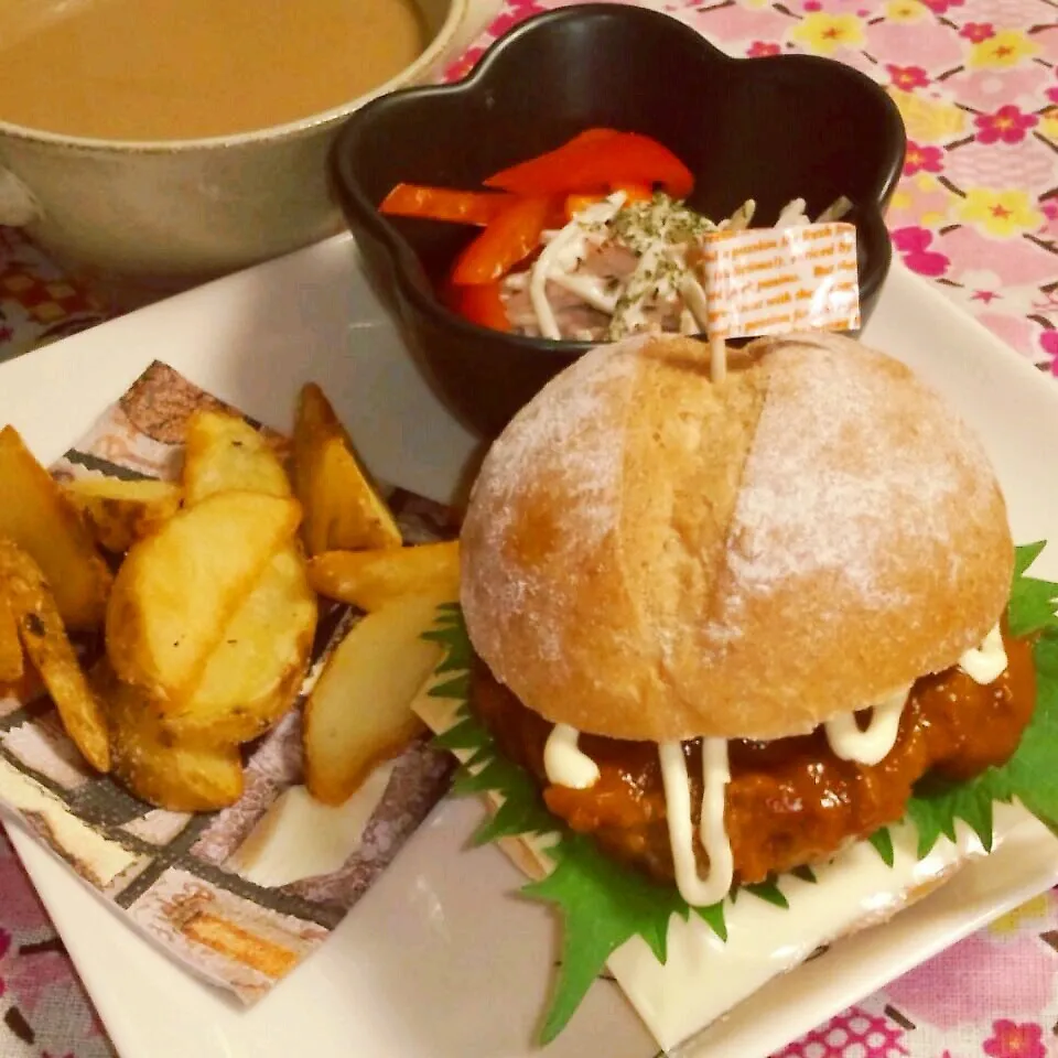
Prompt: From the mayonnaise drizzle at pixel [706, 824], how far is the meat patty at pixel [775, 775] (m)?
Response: 0.016 metres.

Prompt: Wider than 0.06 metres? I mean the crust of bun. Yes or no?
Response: Yes.

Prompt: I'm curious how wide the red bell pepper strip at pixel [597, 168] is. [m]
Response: 0.013 metres.

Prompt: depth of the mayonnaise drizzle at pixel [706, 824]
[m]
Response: 0.325 metres.

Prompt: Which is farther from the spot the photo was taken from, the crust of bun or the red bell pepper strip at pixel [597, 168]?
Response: The red bell pepper strip.

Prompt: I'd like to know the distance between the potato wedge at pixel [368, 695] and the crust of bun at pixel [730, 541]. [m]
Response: 0.090 metres.

